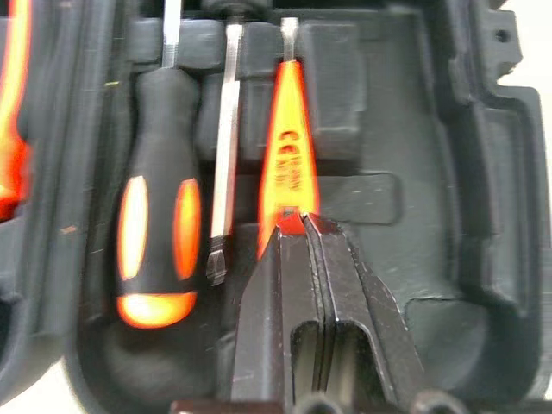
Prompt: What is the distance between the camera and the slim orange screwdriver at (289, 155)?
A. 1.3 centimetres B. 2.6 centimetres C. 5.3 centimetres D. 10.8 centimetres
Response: D

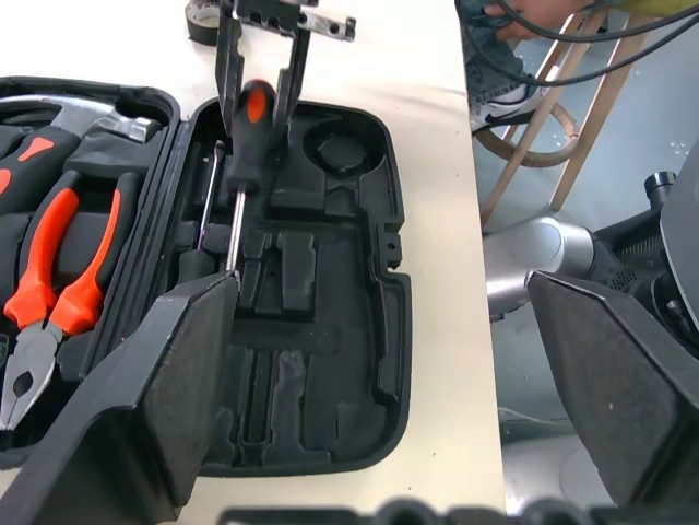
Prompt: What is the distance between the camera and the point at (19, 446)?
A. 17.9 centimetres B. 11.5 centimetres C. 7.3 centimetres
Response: A

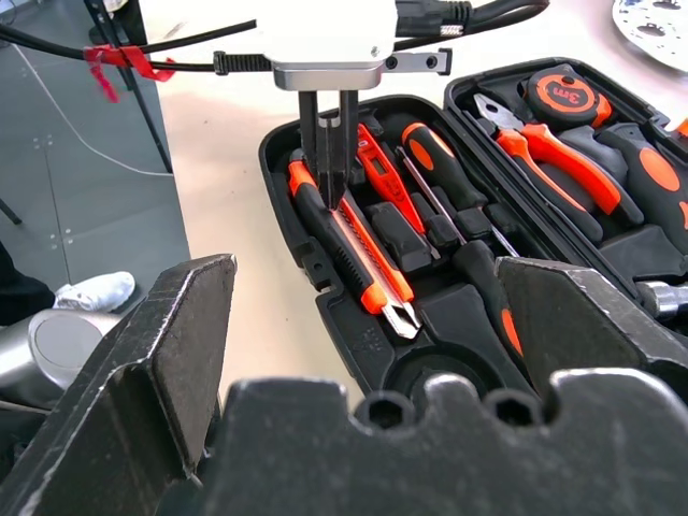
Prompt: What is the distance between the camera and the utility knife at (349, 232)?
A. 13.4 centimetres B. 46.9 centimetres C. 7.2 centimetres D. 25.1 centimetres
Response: D

